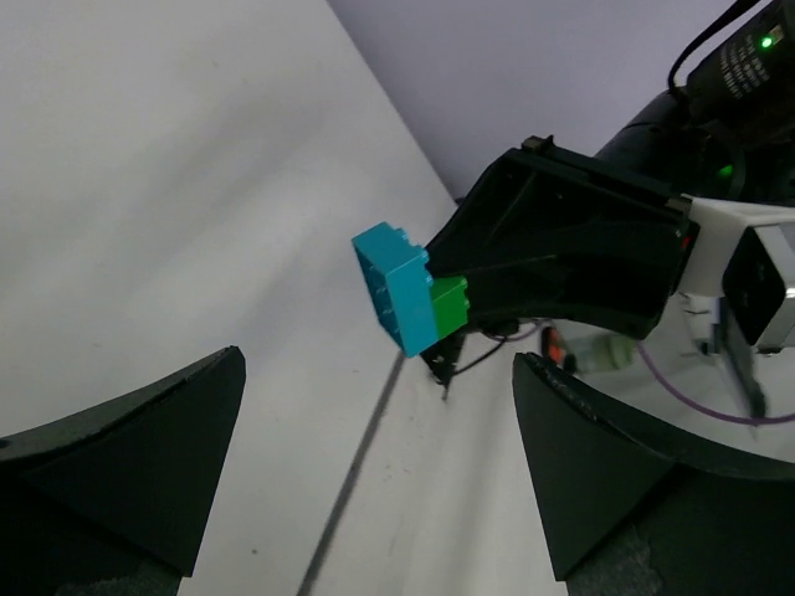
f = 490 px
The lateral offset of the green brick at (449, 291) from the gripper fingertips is 0.031 m right.
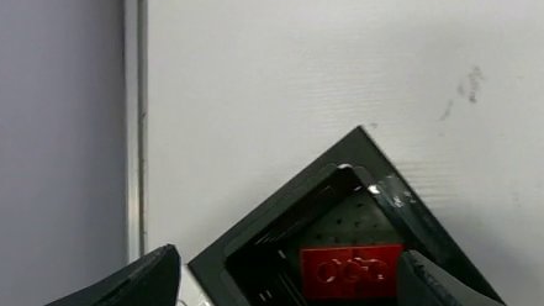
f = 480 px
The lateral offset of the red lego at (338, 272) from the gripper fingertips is 0.026 m right.
